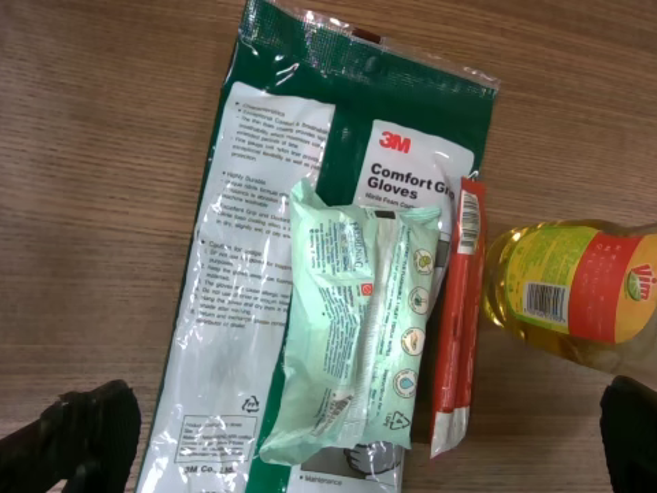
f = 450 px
Reading the camera's view from left to right, is the gripper reached before the slim red packet at pixel (456, 355)?

yes

If a printed copy of the photo were rotated by 180 degrees twice, where would the slim red packet at pixel (456, 355) be, left or right?

right

